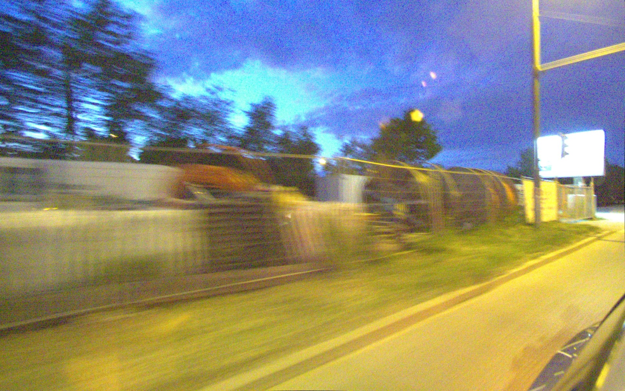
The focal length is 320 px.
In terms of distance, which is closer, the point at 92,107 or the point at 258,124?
the point at 92,107

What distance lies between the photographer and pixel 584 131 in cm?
2146

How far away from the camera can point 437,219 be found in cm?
790

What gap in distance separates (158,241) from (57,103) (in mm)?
12061

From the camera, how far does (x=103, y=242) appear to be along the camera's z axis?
4.05 meters

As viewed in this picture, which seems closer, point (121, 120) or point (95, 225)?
point (95, 225)

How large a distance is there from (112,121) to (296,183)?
10.5 m

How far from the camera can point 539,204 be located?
11768mm

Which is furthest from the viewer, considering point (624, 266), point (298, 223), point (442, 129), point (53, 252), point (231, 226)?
point (442, 129)

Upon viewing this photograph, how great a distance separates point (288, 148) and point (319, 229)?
15002 millimetres

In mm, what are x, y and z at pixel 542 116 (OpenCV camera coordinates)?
(8748, -2689, 12074)

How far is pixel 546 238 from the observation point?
28.6ft

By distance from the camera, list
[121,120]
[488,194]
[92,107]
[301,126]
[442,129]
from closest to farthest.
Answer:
1. [488,194]
2. [92,107]
3. [121,120]
4. [301,126]
5. [442,129]

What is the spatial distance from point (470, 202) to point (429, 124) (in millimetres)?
16833

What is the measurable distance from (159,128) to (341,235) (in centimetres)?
1296

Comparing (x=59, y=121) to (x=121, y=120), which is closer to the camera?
(x=59, y=121)

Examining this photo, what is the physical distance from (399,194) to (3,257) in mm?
8468

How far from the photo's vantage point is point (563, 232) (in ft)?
32.5

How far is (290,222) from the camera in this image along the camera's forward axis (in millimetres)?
5344

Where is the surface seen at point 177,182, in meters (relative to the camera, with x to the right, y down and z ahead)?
(-2.36, -0.16, 5.82)

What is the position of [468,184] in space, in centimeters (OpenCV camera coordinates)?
(549, -24, 1108)

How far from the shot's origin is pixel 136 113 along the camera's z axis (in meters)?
15.1

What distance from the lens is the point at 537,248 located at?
25.6 ft
